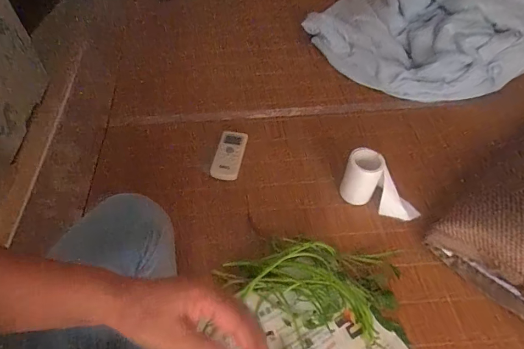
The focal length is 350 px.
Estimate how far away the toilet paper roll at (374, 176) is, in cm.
63.6
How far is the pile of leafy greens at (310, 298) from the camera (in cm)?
55.0
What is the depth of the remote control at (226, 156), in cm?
75.9
